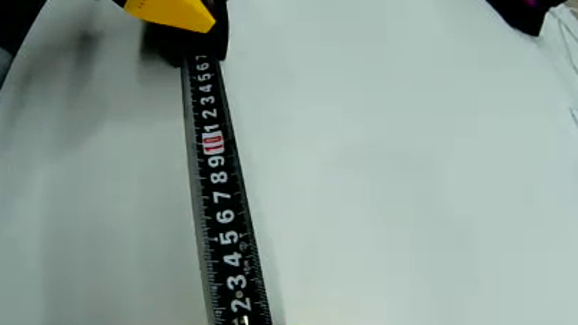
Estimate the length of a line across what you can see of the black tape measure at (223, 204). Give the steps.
Physical size ≈ 2.4 cm
Edges: (194, 211), (247, 200)
Size in pixels = √((247 − 194)² + (211 − 200)²) = 54 px
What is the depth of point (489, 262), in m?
0.13
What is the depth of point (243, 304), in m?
0.11
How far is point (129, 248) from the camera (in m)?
0.14
